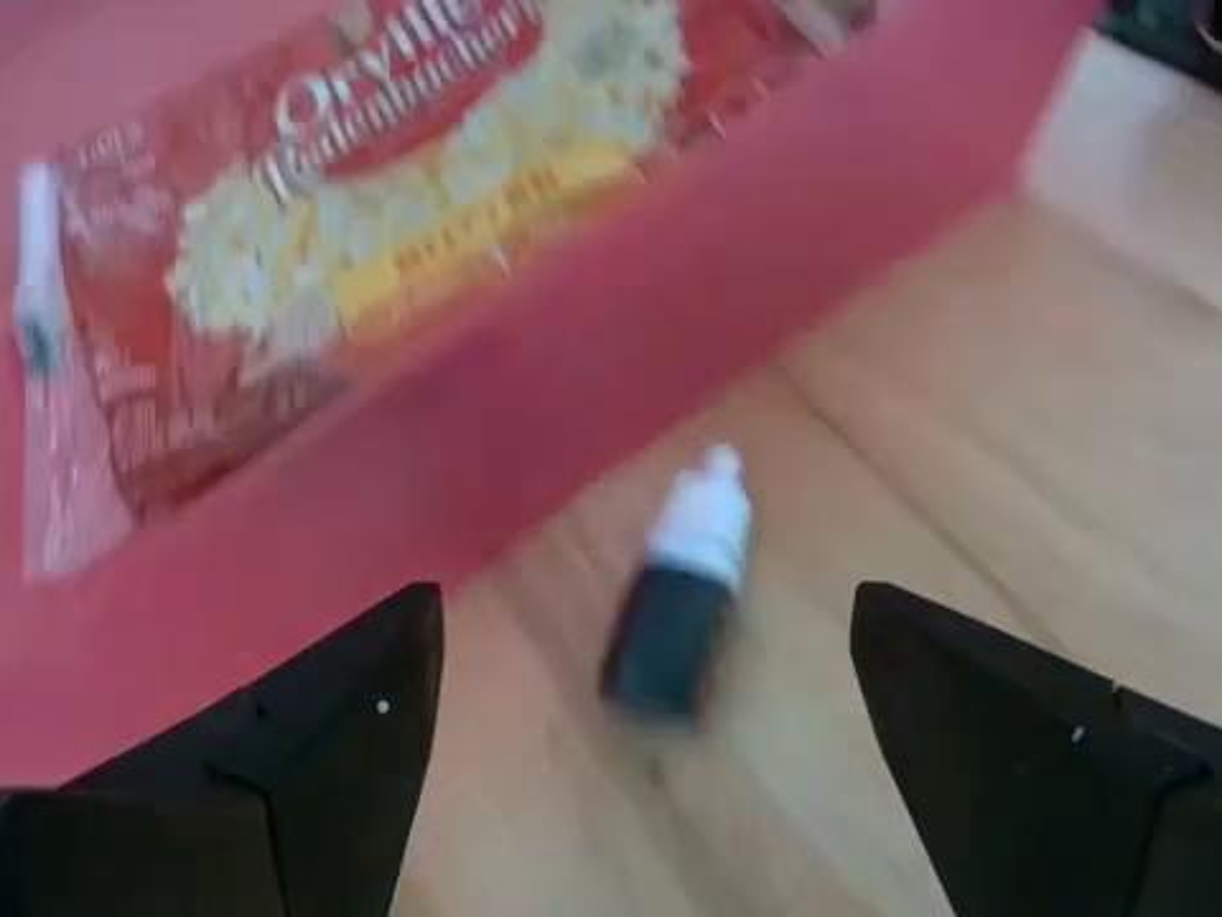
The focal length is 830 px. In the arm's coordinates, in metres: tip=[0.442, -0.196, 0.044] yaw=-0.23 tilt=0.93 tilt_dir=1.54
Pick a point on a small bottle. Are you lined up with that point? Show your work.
Small bottle: pixel (683, 589)
Where the gripper would land if it went straight down: (681, 681)
Gap right in the picture ≈ 0.002 m
Gap up in the picture ≈ 0.015 m
Picture right, in the arm's axes = (cos(yaw), sin(yaw)) = (cos(-0.23), sin(-0.23)) = (0.974, -0.228)
Picture up, in the arm's axes = (-sin(yaw), cos(yaw)) = (0.228, 0.974)
Move = gap right × picture right + gap up × picture up = 0.002 × (0.974, -0.228) + 0.015 × (0.228, 0.974) = (0.005, 0.014) m
Target = tip + move = (0.442, -0.196) + (0.005, 0.014) = (0.447, -0.182) m
Length of the move = √(0.005² + 0.014²) = 0.015 m
Lined up (within 0.02 m)? 0.015 < 0.02, so yes
